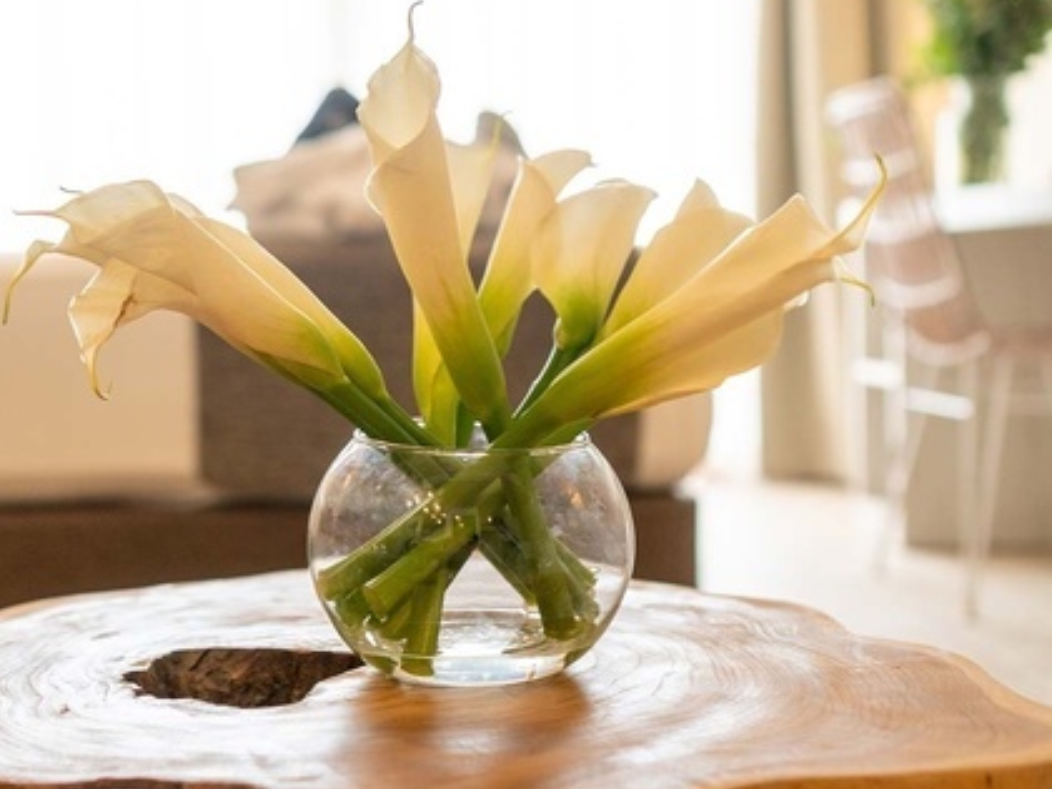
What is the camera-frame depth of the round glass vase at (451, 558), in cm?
110.5
